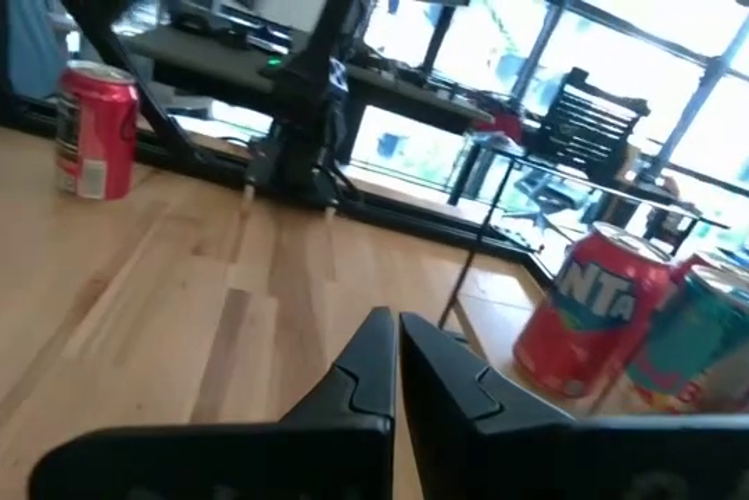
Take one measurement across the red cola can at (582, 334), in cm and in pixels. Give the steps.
Physical size ≈ 12.5 cm
Opposite edges: (549, 390), (640, 237)
Apparent size = √((640 - 549)² + (390 - 237)²) = 178 px
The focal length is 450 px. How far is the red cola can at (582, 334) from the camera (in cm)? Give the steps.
Depth = focal length × physical size / apparent size = 450 × 12.5 / 178 = 31.6 cm
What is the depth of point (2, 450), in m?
0.221
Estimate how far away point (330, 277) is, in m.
0.471
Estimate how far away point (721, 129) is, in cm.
395.2
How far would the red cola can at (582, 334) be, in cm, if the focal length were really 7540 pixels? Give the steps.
Depth = focal length × physical size / apparent size = 7540 × 12.5 / 178 = 529.5 cm
